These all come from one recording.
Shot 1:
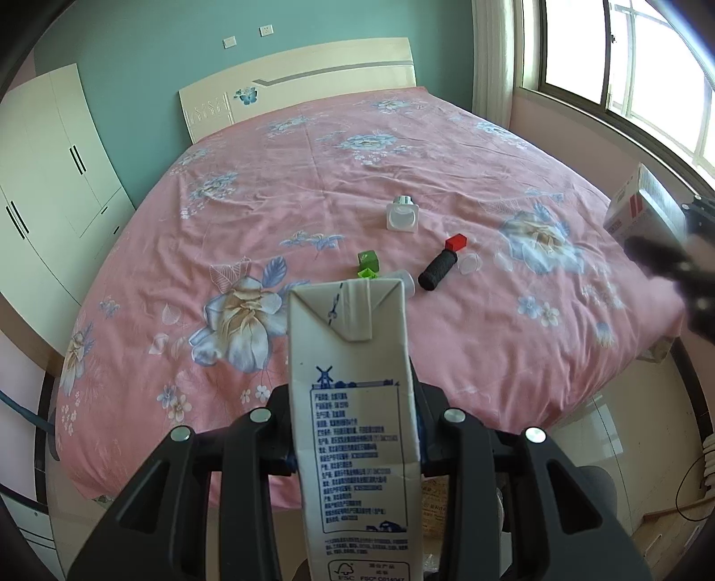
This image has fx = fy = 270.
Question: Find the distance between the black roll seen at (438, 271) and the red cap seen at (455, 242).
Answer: 8.9 centimeters

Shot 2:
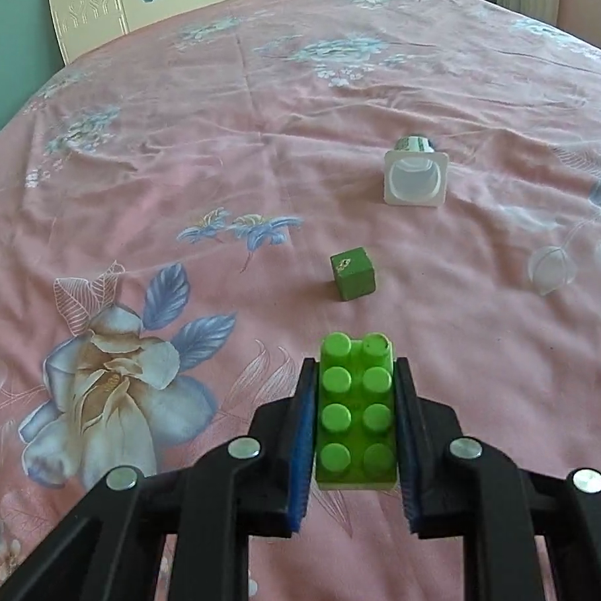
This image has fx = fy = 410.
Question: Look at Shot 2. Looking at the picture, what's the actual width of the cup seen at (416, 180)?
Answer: About 6.1 centimeters.

